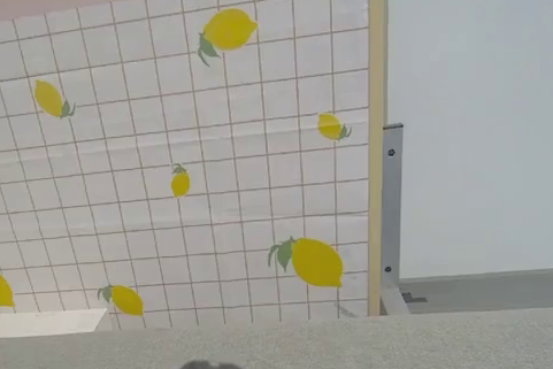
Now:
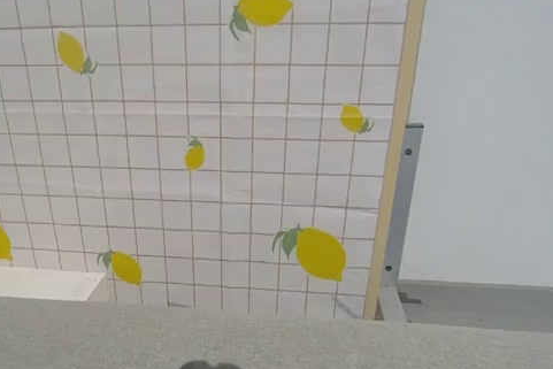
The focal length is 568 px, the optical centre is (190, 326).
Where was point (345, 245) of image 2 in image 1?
[340, 251]
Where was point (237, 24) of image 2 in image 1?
[205, 51]
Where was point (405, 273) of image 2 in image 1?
[405, 272]
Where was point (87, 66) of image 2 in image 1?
[66, 109]
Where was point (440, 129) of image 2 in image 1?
[420, 133]
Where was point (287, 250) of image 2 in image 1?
[284, 262]
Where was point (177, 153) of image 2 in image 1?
[163, 182]
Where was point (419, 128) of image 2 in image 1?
[398, 128]
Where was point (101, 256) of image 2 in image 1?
[101, 292]
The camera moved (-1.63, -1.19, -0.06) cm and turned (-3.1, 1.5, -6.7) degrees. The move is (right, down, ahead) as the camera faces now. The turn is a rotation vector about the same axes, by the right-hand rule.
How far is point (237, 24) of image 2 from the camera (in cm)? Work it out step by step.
In image 1: (205, 51)
Lens distortion: small
With the camera's turn undone = (205, 51) rotated by (3.1, -1.5, 6.7) degrees = (225, 15)
Shift in x = 225 − 237 = -12 px
Pixels from centre = 225 − 190 = 35 px
Depth = (focal length × move right − pixels from centre × move ahead) ÷ shift = (568 × (-1.63) − 35 × (-0.06)) ÷ (-12) = (-925.84 − (-2.1)) ÷ (-12) = -923.74 ÷ (-12) = 77.0 cm
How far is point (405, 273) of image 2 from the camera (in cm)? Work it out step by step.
In image 1: (405, 272)
Lens distortion: small
With the camera's turn undone = (405, 272) rotated by (3.1, -1.5, 6.7) degrees = (396, 266)
Shift in x = 396 − 405 = -9 px, too small to triangulate
Depth by eye ≈ 108.7 cm
